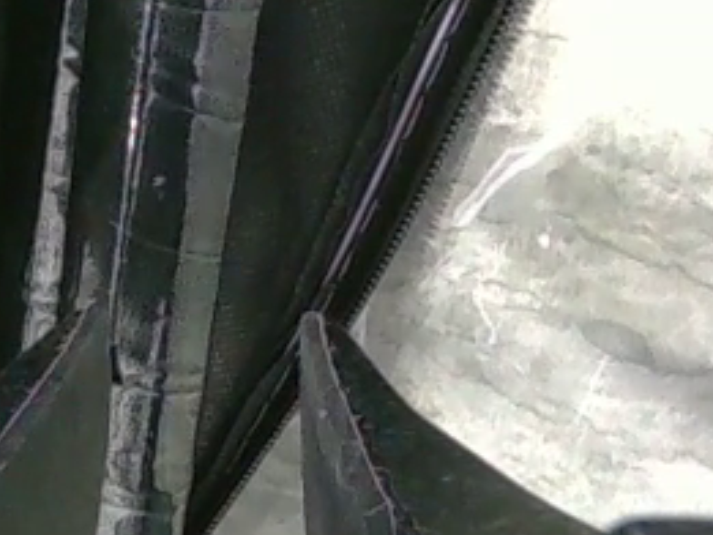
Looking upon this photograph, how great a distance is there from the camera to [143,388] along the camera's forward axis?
6.81 inches

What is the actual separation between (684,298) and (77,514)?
9.4cm

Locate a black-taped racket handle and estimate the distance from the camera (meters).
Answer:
[165, 186], 0.164 meters

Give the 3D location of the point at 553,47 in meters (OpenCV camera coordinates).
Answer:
(0.030, -0.034, 0.167)

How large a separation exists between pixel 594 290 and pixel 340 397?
0.250 feet

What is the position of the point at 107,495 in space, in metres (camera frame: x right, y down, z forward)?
(-0.041, 0.038, 0.177)

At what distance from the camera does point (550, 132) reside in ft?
0.563

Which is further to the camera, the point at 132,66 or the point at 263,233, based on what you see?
the point at 263,233

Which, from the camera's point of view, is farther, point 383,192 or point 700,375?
point 383,192

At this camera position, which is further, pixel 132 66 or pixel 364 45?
pixel 364 45

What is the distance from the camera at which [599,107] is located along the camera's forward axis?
16.6cm

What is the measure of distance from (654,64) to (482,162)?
0.110 feet

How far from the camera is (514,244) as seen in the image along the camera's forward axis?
0.594 feet

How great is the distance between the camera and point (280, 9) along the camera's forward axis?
176 millimetres

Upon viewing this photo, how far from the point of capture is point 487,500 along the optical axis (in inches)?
3.38

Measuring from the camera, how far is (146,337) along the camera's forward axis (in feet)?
0.557

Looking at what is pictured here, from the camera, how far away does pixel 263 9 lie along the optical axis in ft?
0.572
